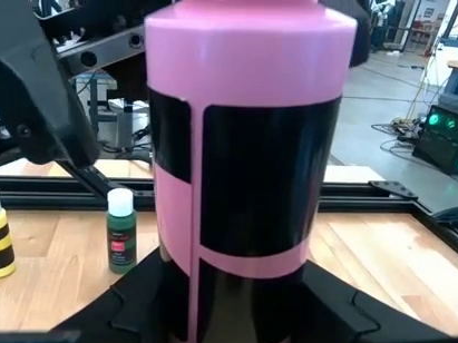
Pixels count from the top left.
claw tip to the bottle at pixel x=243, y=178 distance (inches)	2.0
